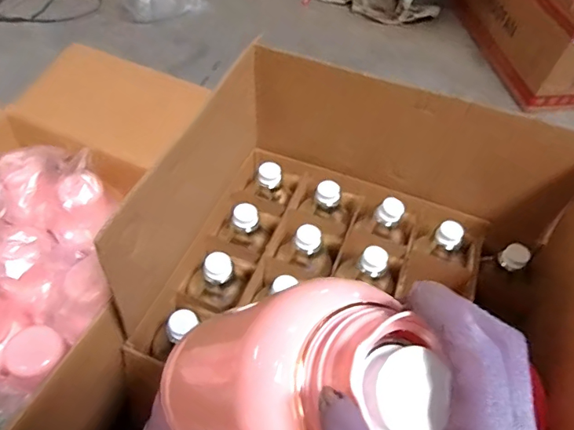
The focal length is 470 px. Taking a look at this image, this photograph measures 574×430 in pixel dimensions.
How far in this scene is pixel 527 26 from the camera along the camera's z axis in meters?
1.577

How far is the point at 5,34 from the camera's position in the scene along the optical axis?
1.630 m

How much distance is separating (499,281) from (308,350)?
0.767 meters

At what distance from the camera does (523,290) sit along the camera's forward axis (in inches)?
33.38

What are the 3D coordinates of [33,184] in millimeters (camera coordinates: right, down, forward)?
(-448, -51, 838)

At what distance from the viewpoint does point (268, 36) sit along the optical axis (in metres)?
1.795

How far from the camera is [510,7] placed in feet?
5.404

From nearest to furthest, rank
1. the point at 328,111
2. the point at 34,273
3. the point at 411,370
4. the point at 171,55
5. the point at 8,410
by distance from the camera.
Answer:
the point at 411,370, the point at 8,410, the point at 34,273, the point at 328,111, the point at 171,55

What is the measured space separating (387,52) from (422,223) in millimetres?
1046

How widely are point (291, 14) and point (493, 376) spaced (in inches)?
75.04

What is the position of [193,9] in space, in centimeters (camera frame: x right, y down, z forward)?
(-34.4, -74.9, 180.3)

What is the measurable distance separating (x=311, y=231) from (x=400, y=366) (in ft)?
2.053

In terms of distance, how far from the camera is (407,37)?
1.848 meters

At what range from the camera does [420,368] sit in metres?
0.204

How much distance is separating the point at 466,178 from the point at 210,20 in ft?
4.133

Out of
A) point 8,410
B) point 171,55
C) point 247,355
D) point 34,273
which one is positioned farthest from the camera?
point 171,55

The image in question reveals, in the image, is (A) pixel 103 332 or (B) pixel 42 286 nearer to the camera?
(A) pixel 103 332

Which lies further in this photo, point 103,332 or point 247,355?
point 103,332

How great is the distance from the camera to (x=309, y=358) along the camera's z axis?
0.220m

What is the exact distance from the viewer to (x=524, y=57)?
62.15 inches

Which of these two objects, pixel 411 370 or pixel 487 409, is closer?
pixel 487 409

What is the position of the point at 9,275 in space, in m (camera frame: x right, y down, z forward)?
(-0.417, 0.094, 0.699)

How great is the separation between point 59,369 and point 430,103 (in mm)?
725
